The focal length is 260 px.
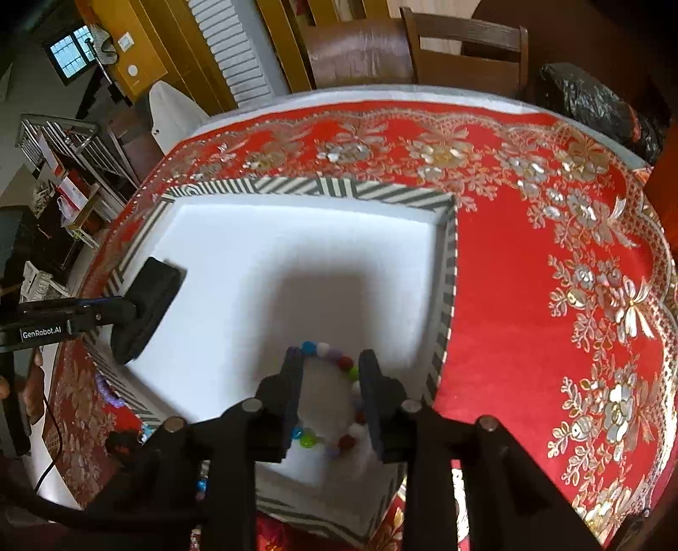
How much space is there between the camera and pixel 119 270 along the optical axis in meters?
0.232

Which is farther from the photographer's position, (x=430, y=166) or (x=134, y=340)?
(x=430, y=166)

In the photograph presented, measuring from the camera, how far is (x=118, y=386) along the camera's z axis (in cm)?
15.7

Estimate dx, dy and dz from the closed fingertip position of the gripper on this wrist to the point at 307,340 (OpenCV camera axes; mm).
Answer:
(-15, -2, 46)

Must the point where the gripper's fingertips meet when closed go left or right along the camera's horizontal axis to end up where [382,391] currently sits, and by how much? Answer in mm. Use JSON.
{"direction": "right", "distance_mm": 18}

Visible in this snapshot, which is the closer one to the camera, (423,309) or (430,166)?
(423,309)

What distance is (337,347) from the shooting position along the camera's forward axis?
0.554 ft

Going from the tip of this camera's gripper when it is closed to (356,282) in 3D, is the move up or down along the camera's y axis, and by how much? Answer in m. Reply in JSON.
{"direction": "up", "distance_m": 0.042}

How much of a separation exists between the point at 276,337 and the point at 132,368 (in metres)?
0.169

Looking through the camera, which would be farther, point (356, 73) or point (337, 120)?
point (356, 73)

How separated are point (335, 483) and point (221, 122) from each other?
2.046ft

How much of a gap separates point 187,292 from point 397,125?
319mm

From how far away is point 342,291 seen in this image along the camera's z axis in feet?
0.612

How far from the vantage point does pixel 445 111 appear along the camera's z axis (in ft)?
0.941

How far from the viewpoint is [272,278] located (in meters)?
0.206

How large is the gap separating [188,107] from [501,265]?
1.030 metres

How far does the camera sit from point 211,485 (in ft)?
0.140

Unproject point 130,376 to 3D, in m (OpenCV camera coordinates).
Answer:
(-0.197, 0.086, 0.192)

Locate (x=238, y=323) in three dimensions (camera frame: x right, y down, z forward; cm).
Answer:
(-7.0, 2.6, 19.4)

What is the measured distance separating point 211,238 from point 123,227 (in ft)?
0.856

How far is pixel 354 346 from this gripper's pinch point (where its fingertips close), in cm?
4.1

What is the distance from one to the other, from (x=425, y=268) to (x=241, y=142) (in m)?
0.351

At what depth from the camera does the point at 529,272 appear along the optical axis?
159 mm

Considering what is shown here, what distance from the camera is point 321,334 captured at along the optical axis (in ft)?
0.576

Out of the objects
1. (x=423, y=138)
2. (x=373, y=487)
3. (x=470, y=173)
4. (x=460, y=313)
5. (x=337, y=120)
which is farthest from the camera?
(x=337, y=120)

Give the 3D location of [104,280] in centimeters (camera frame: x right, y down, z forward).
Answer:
(-34.1, -1.5, 28.6)

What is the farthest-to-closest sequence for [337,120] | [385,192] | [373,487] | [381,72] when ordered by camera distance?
[381,72], [337,120], [385,192], [373,487]
